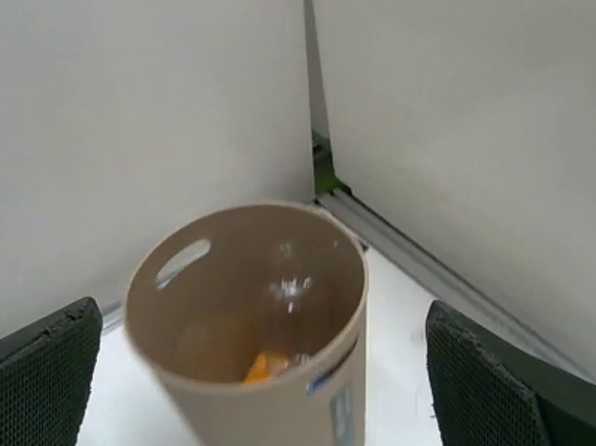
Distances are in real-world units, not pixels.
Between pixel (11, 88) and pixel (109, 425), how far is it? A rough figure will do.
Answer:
38 centimeters
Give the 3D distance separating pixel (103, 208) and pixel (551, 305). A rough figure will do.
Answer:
55 centimeters
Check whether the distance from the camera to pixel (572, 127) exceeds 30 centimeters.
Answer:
yes
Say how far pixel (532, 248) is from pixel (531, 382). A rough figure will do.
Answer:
56 centimeters
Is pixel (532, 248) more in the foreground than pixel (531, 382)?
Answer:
no
